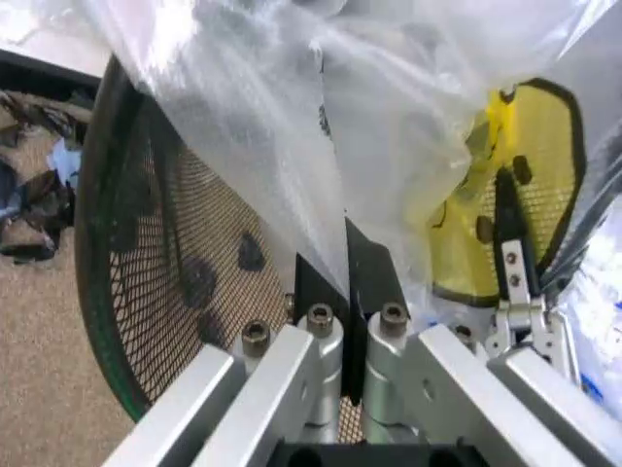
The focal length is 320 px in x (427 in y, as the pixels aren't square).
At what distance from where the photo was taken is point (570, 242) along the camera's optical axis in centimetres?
17.4

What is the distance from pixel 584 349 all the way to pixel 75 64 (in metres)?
1.047

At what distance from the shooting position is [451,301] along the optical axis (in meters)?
0.204

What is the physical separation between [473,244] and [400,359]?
0.148 meters

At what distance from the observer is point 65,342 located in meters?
0.377

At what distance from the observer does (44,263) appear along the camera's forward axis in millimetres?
383

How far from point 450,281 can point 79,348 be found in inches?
16.67

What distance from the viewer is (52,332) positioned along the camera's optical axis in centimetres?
37.3

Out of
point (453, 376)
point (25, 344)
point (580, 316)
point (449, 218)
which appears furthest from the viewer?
point (580, 316)

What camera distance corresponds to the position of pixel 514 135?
7.13 inches

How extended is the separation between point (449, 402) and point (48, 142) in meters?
0.525

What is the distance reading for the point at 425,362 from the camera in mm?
73

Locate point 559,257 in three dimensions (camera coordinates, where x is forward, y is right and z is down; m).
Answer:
(0.178, 0.140, 0.010)

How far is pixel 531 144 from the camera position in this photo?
17.6cm

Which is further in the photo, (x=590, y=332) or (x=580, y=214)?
(x=590, y=332)

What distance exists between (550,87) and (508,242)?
69 mm

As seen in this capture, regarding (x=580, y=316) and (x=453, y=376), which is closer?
(x=453, y=376)

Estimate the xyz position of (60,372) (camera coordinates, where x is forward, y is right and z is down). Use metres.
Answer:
(0.367, -0.294, 0.121)

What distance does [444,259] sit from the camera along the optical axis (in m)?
0.208

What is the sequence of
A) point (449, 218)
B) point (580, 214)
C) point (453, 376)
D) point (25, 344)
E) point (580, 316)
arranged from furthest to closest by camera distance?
point (580, 316) > point (25, 344) > point (449, 218) > point (580, 214) > point (453, 376)

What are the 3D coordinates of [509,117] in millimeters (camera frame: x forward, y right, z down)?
(178, 112, -50)

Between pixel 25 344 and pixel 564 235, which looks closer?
pixel 564 235

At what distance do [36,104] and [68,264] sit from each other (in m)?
0.166
